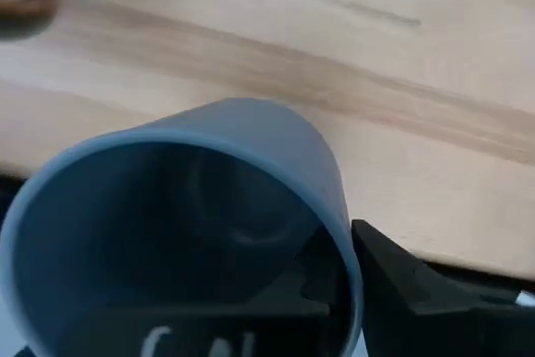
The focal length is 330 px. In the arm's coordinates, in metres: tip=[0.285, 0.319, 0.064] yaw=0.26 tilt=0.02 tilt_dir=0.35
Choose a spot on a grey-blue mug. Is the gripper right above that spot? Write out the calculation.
Grey-blue mug: pixel (212, 183)
Spot straight below the gripper: (335, 161)
Gap right in the picture ≈ -0.059 m
Gap up in the picture ≈ -0.003 m
Picture right, in the arm's axes = (cos(yaw), sin(yaw)) = (cos(0.26), sin(0.26)) = (0.966, 0.257)
Picture up, in the arm's axes = (-sin(yaw), cos(yaw)) = (-0.257, 0.966)
Move = gap right × picture right + gap up × picture up = -0.059 × (0.966, 0.257) + (-0.003) × (-0.257, 0.966) = (-0.056, -0.018) m
New position = tip + move = (0.285, 0.319) + (-0.056, -0.018) = (0.229, 0.301) m
Length of the move = √((-0.056)² + (-0.018)²) = 0.059 m
Lined up (within 0.02 m)? 0.059 ≥ 0.02, so no
